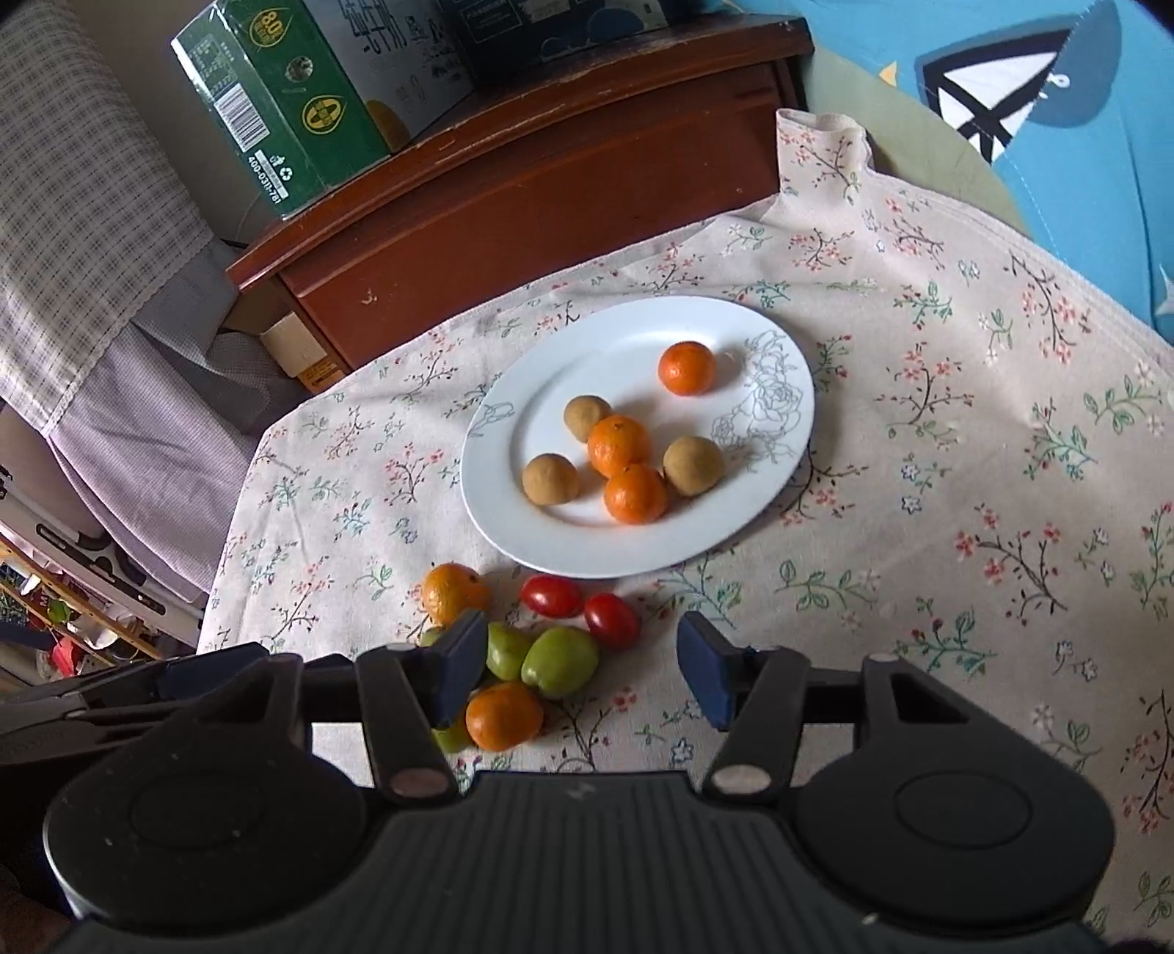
### How wide must the gripper open to fit around the tan fruit at pixel (x=695, y=465) (centimeters)?
3 centimeters

### How wide is the green fruit at pixel (x=560, y=664), for grasping purposes (centimeters)?
3 centimeters

### Which of the white plate and the green fruit at pixel (x=560, y=664) is at the greater distance from the camera?
the white plate

### Please compute the straight-line distance between the green fruit at pixel (x=560, y=664) and the green-and-grey carton at pixel (x=299, y=107). [centimeters]
39 centimeters

